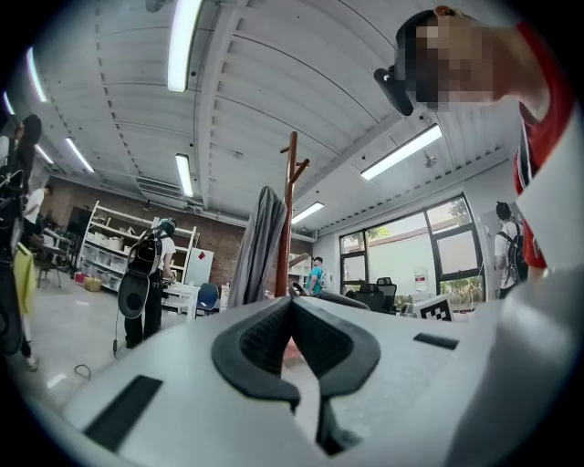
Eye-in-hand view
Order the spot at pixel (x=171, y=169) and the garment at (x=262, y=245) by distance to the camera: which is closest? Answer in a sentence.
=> I'd say the garment at (x=262, y=245).
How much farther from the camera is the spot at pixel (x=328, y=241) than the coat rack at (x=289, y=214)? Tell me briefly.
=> Around 443cm deeper.
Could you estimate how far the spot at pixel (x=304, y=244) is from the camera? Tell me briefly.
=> Approximately 513cm.
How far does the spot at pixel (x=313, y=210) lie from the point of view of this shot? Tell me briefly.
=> Looks like 294cm.
